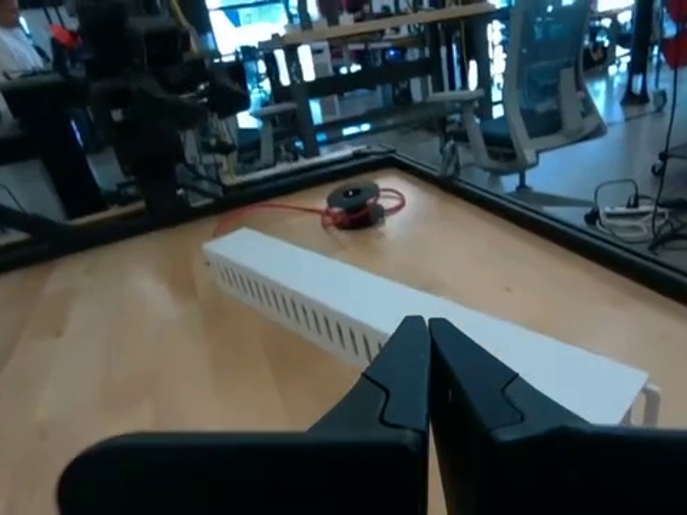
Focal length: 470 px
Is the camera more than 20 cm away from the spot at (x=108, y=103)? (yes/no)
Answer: Yes
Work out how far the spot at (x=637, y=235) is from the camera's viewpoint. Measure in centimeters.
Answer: 211.8
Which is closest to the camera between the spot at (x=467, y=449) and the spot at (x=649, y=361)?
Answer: spot at (x=467, y=449)
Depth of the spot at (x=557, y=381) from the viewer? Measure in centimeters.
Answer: 22.8
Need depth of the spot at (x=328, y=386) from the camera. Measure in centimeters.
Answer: 33.4
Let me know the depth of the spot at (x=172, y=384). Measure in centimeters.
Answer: 37.3
